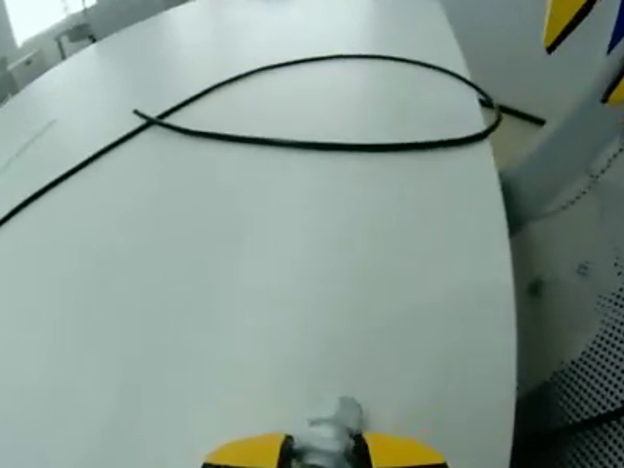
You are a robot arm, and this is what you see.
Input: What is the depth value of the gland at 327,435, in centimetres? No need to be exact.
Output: Approx. 10 cm
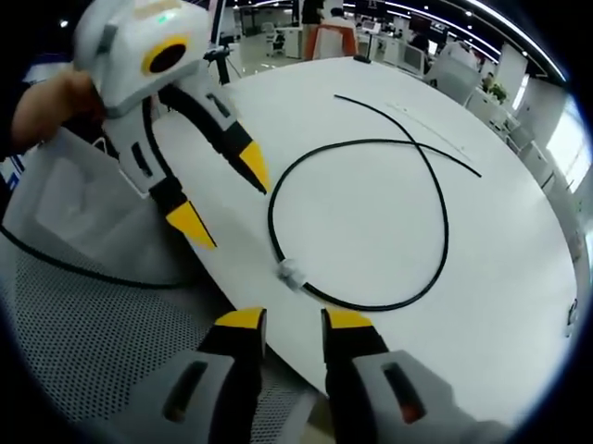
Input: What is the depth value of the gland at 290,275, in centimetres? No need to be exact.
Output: Approx. 19 cm
